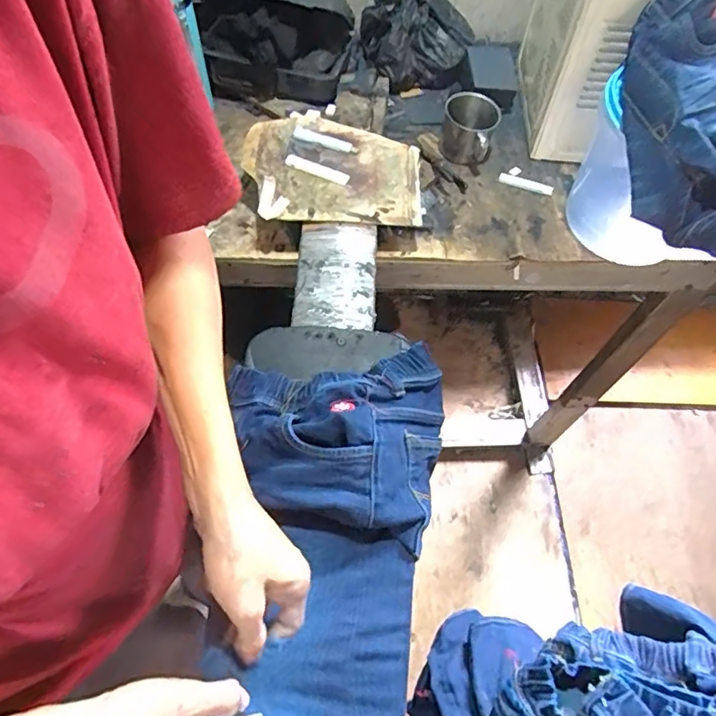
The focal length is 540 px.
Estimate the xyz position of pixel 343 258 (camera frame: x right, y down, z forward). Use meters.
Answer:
(-0.017, -0.123, 0.663)

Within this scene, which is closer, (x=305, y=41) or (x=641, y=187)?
(x=641, y=187)

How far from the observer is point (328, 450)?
50.5 cm

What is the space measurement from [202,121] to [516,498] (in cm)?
131.1

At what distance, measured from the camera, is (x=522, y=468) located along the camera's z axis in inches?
57.21

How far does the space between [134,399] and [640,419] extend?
1478 mm

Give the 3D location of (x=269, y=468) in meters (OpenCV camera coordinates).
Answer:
(-0.081, 0.101, 0.508)

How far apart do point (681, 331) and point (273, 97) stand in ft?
4.73

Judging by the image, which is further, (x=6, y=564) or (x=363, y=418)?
(x=363, y=418)

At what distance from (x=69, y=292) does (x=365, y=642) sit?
1.207 ft

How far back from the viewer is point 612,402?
1.54m

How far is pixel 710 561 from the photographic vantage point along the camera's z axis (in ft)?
4.53

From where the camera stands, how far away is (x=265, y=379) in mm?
578

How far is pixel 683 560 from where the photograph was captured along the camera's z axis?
4.527ft

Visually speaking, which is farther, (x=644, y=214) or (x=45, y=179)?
(x=644, y=214)

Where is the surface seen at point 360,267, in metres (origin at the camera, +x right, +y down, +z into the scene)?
(0.004, -0.112, 0.660)

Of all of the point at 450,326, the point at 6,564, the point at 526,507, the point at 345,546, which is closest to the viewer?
the point at 6,564

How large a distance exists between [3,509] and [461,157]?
74.3 centimetres

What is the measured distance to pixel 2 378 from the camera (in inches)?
10.17

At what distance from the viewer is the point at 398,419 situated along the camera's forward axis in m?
0.53

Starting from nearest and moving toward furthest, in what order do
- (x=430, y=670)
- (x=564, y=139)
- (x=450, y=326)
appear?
(x=564, y=139) → (x=430, y=670) → (x=450, y=326)

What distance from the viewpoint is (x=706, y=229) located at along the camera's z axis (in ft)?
1.81
